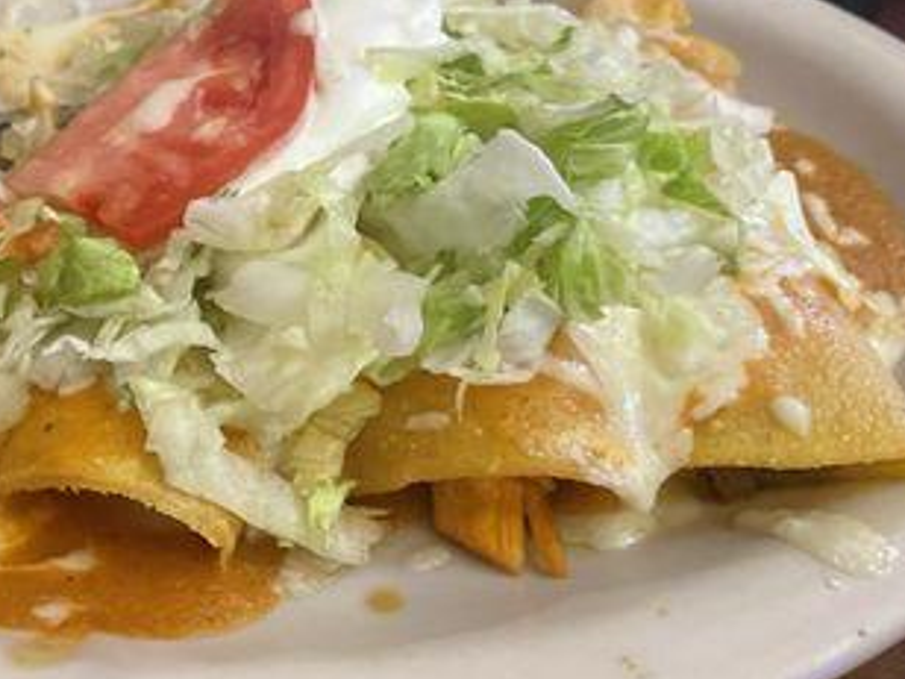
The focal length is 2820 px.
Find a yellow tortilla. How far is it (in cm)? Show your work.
Position in the image: (486, 436)
Edges: (351, 445), (624, 442)
Size in the image = sqrt((624 - 351)^2 + (445 - 442)^2) = 273 px
Real size: about 4.5 cm
Depth = focal length * real size / size in the image = 2820 * 4.5 / 273 = 46.5 cm
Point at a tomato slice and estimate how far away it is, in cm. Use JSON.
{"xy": [189, 107], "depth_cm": 52.7}
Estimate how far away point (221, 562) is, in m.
0.466
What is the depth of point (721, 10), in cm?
61.6
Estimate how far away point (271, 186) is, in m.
0.505
